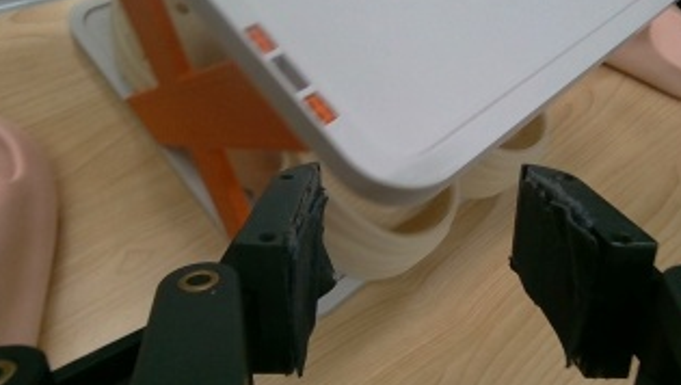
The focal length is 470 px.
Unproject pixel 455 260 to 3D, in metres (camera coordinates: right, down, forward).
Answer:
(0.076, 0.045, 0.306)

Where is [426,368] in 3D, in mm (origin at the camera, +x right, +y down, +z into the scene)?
(51, 103, 270)

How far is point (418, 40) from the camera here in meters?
0.146

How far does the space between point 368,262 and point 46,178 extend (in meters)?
0.173

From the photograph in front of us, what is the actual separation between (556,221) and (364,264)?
0.173 m

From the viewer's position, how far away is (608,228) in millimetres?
73

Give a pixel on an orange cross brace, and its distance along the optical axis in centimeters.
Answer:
(202, 107), 19.0 centimeters

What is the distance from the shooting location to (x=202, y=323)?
6.4 centimetres

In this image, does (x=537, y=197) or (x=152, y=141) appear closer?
(x=537, y=197)

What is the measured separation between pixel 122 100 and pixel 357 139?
0.774 feet

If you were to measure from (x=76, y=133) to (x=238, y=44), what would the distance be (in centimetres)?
20.4

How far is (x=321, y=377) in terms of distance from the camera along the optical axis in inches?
10.10

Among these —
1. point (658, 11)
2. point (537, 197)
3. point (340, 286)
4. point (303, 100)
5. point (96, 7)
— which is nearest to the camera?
point (537, 197)

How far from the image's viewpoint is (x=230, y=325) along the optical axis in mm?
64

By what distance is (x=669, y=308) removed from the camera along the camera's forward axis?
0.207ft

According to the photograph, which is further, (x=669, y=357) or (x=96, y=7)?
(x=96, y=7)

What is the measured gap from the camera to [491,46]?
0.152 metres

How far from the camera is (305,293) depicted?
0.087 m
